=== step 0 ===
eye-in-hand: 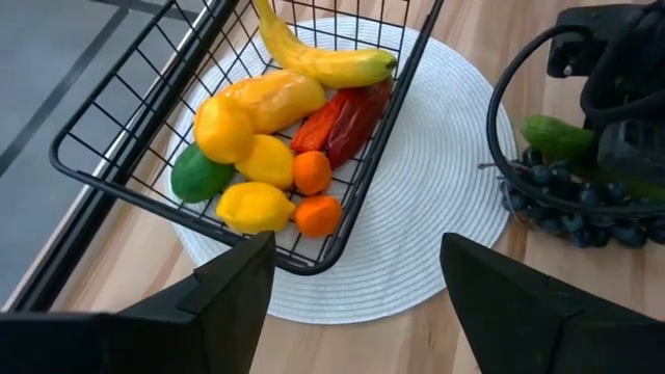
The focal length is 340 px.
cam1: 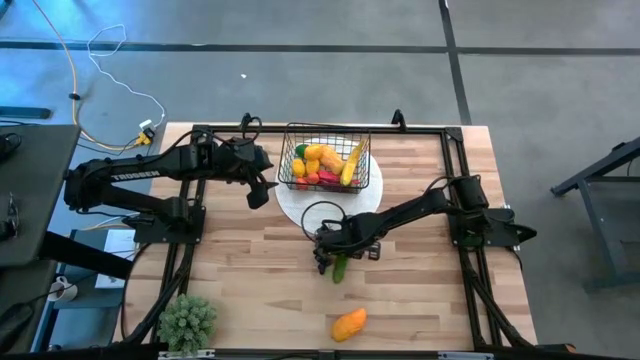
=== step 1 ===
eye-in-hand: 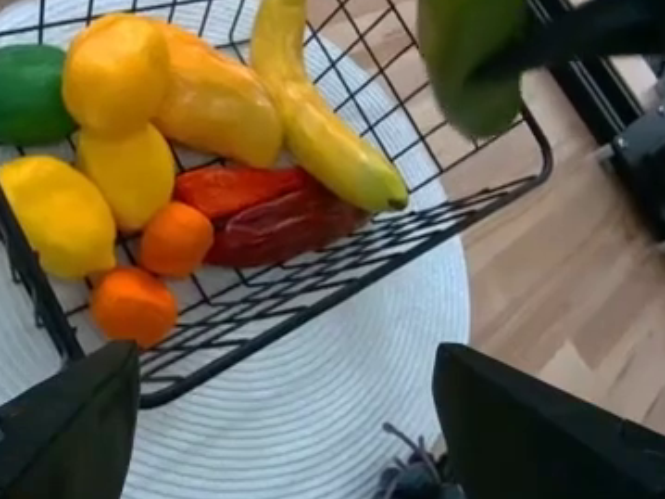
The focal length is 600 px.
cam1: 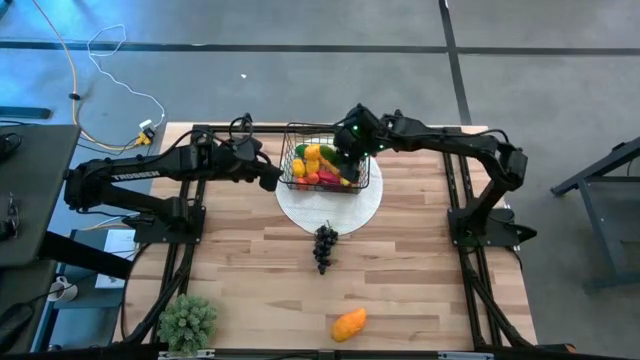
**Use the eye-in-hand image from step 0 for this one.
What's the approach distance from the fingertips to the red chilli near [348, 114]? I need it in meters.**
0.250 meters

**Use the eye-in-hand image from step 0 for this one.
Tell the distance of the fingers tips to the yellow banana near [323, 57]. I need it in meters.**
0.278 meters

